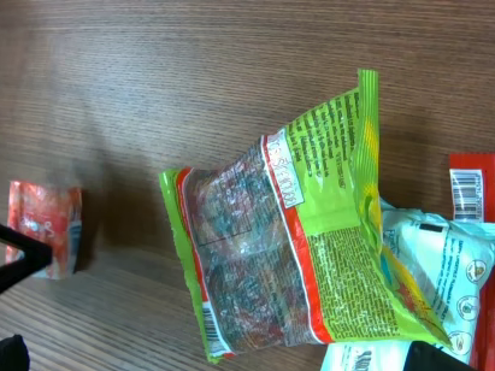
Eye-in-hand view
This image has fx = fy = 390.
<question>From the camera's view, a person staring at the green packet seen at (298, 282) hears 'look at the red-orange packet seen at (482, 172)'. Which way do they turn, right or left?</question>
<answer>Right.</answer>
<question>If a banner gradually covered the image from the bottom up, which of the red-orange packet seen at (482, 172) or the green packet seen at (298, 282) would be hidden first?</question>
<answer>The green packet.</answer>
<question>If you stuck a marker halfway between the green packet seen at (298, 282) and the red-orange packet seen at (482, 172), which side of the marker would the red-orange packet seen at (482, 172) be on, right or left?</question>
<answer>Right.</answer>
<question>With a gradient filter shading the upper part of the frame, which of the green packet seen at (298, 282) or the red-orange packet seen at (482, 172) receives heavier shading?</question>
<answer>The red-orange packet.</answer>
